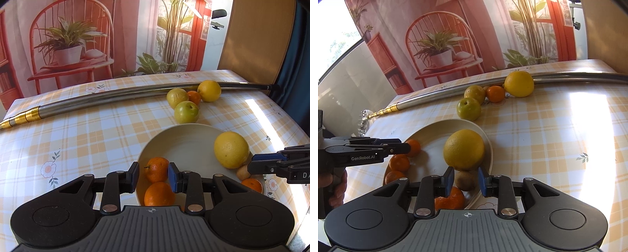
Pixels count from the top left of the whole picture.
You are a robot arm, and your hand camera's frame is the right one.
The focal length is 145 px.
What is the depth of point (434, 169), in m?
0.232
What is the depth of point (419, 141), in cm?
28.1
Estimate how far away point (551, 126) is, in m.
0.206
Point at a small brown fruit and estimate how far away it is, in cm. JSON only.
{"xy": [466, 180], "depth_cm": 16.9}
